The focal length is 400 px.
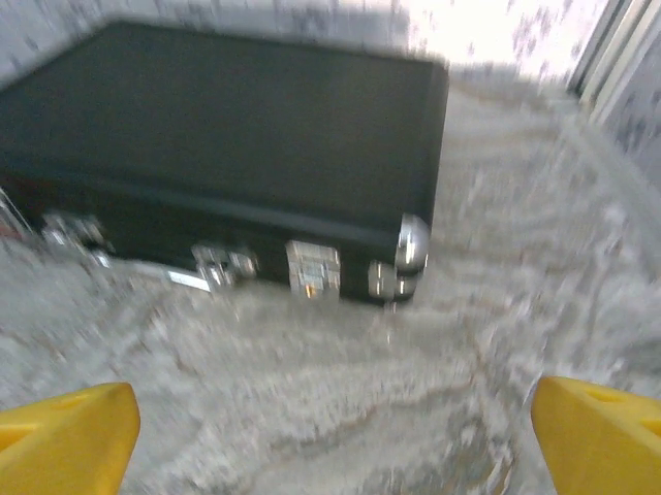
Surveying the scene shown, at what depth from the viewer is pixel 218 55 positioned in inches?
11.78

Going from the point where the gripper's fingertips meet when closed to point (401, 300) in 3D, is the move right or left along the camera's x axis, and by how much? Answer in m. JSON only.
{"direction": "right", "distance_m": 0.036}

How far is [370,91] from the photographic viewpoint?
269 mm

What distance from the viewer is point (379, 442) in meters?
0.190

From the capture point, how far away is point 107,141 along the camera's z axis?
0.227 meters

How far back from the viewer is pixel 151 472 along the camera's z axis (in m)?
0.181

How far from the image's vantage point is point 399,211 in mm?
195

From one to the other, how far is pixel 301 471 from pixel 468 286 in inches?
5.61

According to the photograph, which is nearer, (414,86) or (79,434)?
(79,434)

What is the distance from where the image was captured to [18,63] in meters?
0.433

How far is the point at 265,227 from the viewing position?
0.195 metres

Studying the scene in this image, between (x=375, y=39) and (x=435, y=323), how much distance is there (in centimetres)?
32.2

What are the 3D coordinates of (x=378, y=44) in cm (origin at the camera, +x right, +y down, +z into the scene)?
(4.9, -21.5, 42.3)

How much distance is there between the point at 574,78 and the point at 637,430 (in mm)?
493

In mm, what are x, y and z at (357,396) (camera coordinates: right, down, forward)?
(13, 76, 205)

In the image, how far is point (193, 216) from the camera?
0.664 feet

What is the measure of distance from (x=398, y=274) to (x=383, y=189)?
4.5 cm

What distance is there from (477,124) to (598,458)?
1.122ft

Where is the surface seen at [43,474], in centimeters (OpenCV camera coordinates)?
(-4.7, 3.7, 6.6)

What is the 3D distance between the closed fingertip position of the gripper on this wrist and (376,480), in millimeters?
113

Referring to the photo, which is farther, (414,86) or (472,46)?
(472,46)

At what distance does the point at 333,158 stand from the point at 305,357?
10.9cm

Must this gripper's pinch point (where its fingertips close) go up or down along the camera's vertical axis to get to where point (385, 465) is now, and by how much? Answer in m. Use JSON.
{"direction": "down", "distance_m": 0.065}

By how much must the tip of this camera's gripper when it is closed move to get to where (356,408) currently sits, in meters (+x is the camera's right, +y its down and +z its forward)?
(0.011, 0.045, 0.107)

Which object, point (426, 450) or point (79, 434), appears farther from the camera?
point (426, 450)

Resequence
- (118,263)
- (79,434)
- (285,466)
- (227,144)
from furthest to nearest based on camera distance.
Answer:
(118,263), (227,144), (285,466), (79,434)

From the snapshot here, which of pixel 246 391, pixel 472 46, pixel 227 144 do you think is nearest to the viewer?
pixel 246 391
